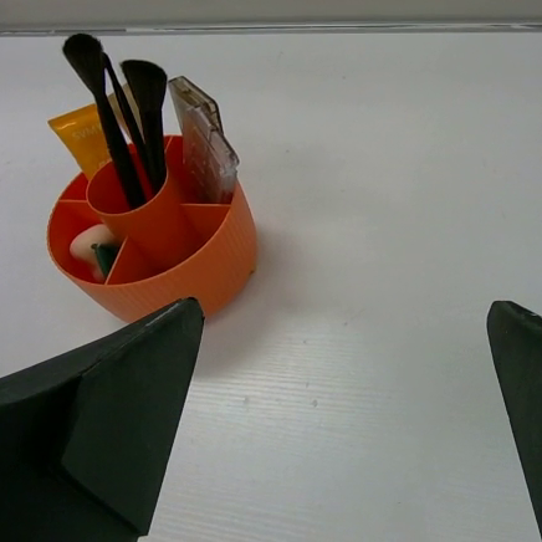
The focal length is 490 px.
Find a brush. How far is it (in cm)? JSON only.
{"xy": [85, 54], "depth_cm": 31.9}
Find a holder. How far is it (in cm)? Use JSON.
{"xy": [211, 265], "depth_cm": 35.7}
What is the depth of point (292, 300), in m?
0.417
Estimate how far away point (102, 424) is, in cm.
9.3
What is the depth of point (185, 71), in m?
0.624
